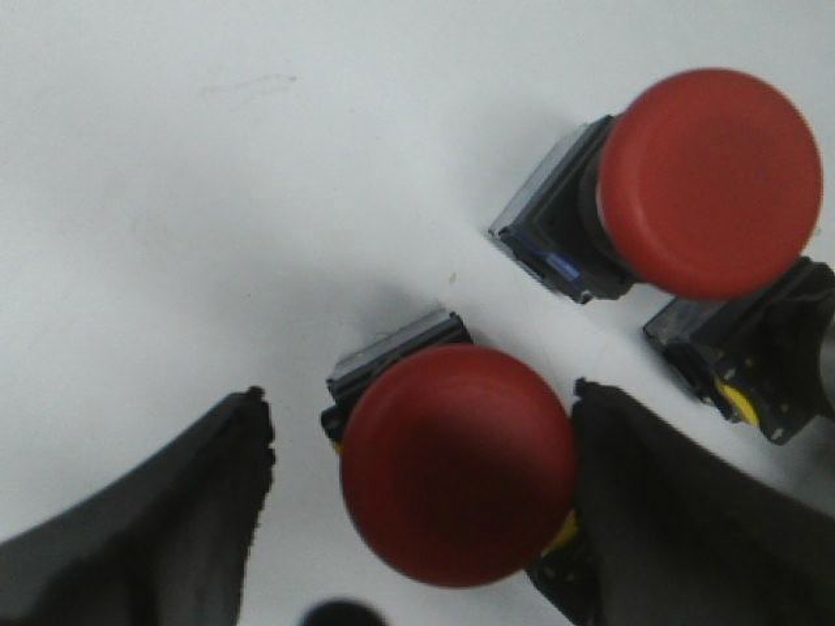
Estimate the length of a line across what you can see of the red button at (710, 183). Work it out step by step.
Real size ≈ 3.8 cm
Endpoints: (710, 69), (710, 299)
Size in the image = 299 - 69 = 230 px
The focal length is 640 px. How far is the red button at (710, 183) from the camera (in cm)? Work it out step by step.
Depth = focal length × real size / size in the image = 640 × 3.8 / 230 = 10.6 cm
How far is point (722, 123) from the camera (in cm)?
10.6
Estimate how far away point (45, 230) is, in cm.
16.3
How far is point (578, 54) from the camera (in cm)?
18.0
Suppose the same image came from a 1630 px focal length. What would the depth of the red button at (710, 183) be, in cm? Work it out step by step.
Depth = focal length × real size / size in the image = 1630 × 3.8 / 230 = 26.9 cm
